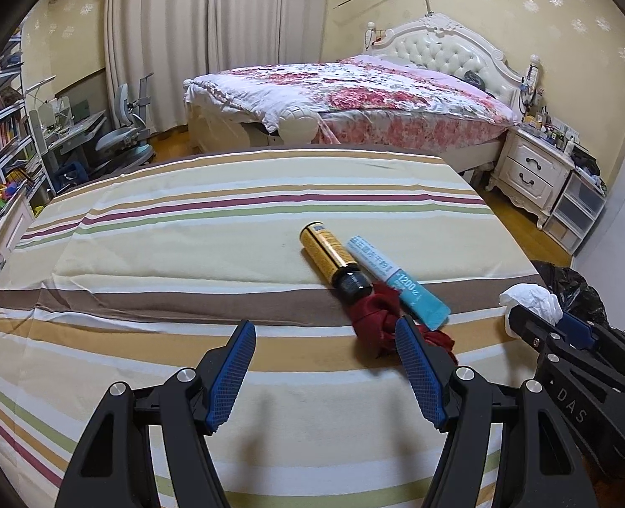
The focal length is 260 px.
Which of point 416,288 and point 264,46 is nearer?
point 416,288

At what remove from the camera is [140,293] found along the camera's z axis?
175 millimetres

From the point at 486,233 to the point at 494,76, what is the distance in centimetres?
214.8

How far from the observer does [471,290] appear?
0.178 m

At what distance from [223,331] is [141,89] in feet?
7.830

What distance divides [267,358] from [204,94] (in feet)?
4.559

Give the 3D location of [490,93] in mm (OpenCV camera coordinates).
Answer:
(1406, -1307, 1383)

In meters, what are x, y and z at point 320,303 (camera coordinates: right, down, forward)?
(0.006, 0.034, 0.174)

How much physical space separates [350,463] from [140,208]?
1.060 ft

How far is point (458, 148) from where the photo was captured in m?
1.014

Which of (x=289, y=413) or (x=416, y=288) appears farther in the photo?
(x=416, y=288)

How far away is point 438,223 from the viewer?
0.238 meters

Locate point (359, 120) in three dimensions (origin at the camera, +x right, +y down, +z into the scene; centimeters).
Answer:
(12.5, -37.0, 63.4)

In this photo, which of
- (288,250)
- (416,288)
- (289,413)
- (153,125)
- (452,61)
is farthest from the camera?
(153,125)

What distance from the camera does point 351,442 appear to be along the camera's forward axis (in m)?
0.109

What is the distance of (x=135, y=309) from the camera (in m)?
0.165

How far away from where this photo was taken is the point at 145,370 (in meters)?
0.132

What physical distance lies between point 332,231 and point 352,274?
0.216 feet

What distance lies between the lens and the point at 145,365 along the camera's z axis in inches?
5.28

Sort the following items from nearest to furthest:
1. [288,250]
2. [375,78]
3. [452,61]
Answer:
[288,250], [375,78], [452,61]

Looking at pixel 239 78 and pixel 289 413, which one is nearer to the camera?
pixel 289 413

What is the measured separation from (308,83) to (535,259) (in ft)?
4.879

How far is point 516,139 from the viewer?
117.7 cm
